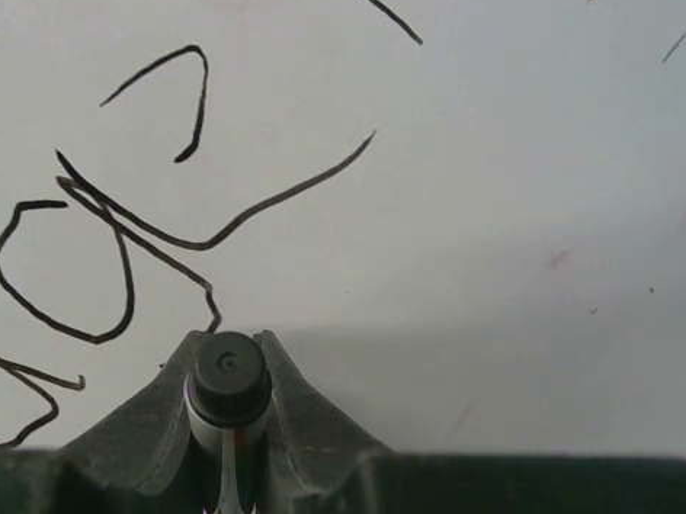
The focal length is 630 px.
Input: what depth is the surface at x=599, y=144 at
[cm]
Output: 17.3 cm
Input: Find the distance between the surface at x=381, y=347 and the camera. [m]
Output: 0.170 m
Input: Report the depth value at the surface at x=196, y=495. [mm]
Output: 100 mm
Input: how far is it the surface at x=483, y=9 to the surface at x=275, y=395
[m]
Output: 0.105 m
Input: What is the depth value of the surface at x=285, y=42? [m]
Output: 0.142 m
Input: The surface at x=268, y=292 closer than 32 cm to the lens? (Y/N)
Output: Y
